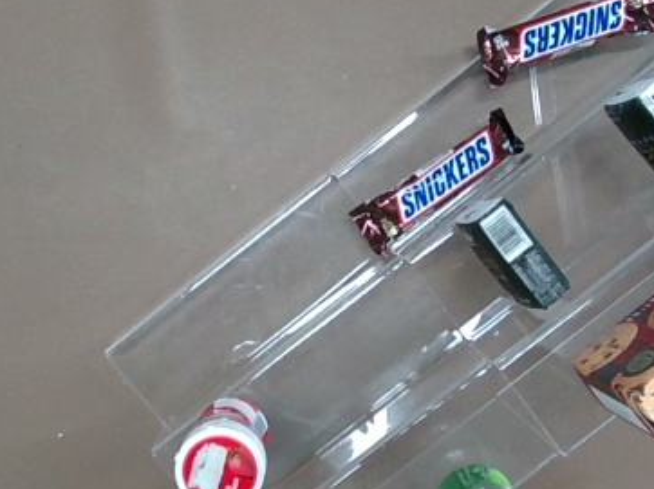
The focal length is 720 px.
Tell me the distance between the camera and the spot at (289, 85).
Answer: 57.8 cm
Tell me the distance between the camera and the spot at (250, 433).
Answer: 42.8 cm
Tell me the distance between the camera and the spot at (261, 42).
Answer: 57.6 cm
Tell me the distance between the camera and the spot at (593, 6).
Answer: 53.4 cm
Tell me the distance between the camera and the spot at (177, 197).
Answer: 57.8 cm
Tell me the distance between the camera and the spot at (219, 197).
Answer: 57.9 cm
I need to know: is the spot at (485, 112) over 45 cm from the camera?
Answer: Yes
